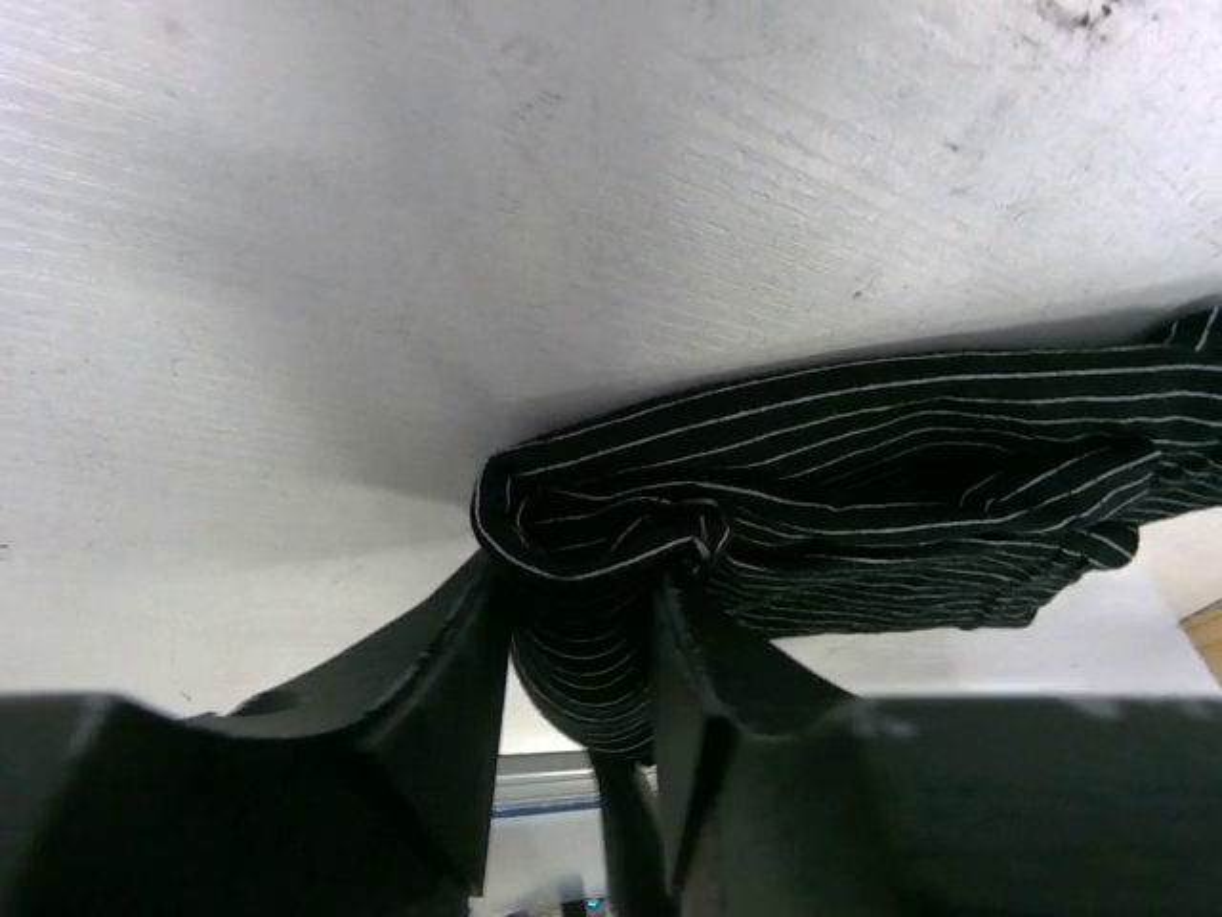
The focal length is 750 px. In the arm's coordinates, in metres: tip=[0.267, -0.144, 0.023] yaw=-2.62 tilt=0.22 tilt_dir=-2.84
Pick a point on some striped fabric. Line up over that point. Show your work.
Striped fabric: at (936, 488)
Going straight down, the gripper lands at: (581, 553)
Offset right in the picture ≈ 0.072 m
Offset up in the picture ≈ 0.006 m
Picture right, in the arm's axes = (cos(yaw), sin(yaw)) = (cos(-2.62), sin(-2.62)) = (-0.867, -0.498)
Picture up, in the arm's axes = (-sin(yaw), cos(yaw)) = (0.498, -0.867)
Move = offset right * picture right + offset up * picture up = 0.072 * (-0.867, -0.498) + 0.006 * (0.498, -0.867) = (-0.059, -0.041) m
Target = tip + move = (0.267, -0.144) + (-0.059, -0.041) = (0.208, -0.185) m
Distance to move = sqrt((-0.059)^2 + (-0.041)^2) = 0.072 m
Lined up already (within 0.02 m)? 0.072 >= 0.02, so no
